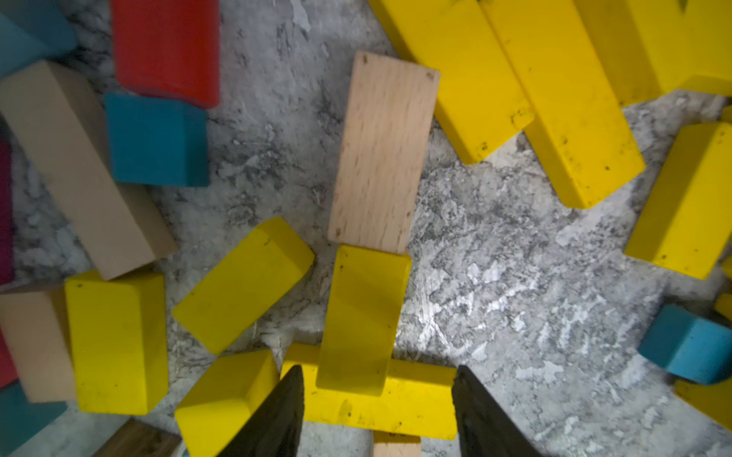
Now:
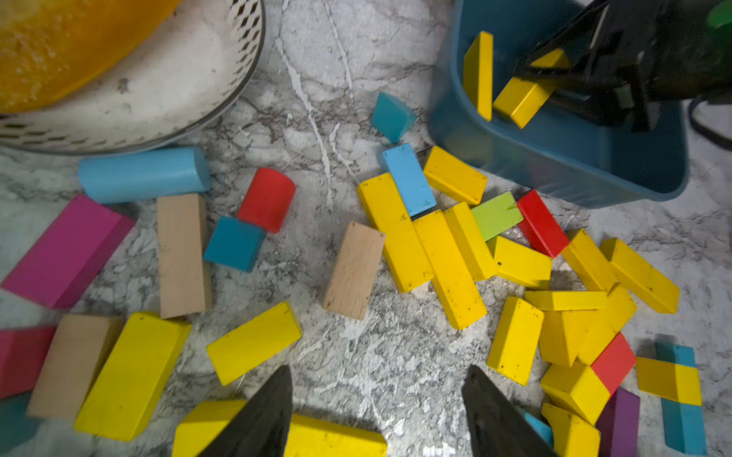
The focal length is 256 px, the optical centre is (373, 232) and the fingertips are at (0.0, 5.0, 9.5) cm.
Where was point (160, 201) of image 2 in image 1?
[2, 94]
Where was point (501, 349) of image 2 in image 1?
[663, 228]
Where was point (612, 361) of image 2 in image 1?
out of view
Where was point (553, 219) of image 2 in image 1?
out of view
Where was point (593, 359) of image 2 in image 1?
out of view
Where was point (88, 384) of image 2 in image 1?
[71, 366]
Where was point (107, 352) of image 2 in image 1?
[66, 329]
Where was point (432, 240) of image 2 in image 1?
[530, 36]
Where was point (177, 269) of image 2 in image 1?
[87, 208]
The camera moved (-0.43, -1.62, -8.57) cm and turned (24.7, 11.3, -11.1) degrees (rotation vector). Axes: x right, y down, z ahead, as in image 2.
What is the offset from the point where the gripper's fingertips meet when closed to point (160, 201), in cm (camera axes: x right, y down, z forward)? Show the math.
In image 1: (2, 94)
Lens distortion: small
With the camera's turn undone = (2, 94) rotated by (-24.7, -11.3, 11.1) degrees = (-63, 115)
Shift in x = -63 − 160 = -223 px
Pixels from centre = -63 − 373 = -436 px
Depth = (focal length × move right − pixels from centre × move ahead) ÷ shift = (256 × (-0.43) − (-436) × (-8.57)) ÷ (-223) = (-110.08 − 3736.52) ÷ (-223) = -3846.6 ÷ (-223) = 17.2 cm
Right of the camera = (x − centre x) × depth ÷ focal length = (160 − 373) × 17.2 ÷ 256 = -14.3 cm
Down from the camera = (y − centre y) × depth ÷ focal length = (201 − 232) × 17.2 ÷ 256 = -2.1 cm
From the fingertips = (right, down, depth) − fingertips = (-14.3, -2.1, 17.2) − (0.0, 5.0, 9.5) = (-14.3, -7.1, 7.7) cm
Is that point where the fingertips would close? no
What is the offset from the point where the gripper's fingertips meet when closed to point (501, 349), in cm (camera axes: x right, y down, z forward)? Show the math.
In image 1: (663, 228)
Lens distortion: small
With the camera's turn undone = (663, 228) rotated by (-24.7, -11.3, 11.1) degrees = (581, 385)
Shift in x = 581 − 501 = 80 px
Pixels from centre = 581 − 373 = 208 px
Depth = (focal length × move right − pixels from centre × move ahead) ÷ shift = (256 × (-0.43) − 208 × (-8.57)) ÷ 80 = (-110.08 − (-1782.56)) ÷ 80 = 1672.48 ÷ 80 = 20.9 cm
Right of the camera ≈ 10.4 cm
Down from the camera ≈ 8.9 cm
From the fingertips = (right, down, depth) − fingertips = (10.4, 8.9, 20.9) − (0.0, 5.0, 9.5) = (10.4, 3.9, 11.4) cm
Is that point where the fingertips would close? no
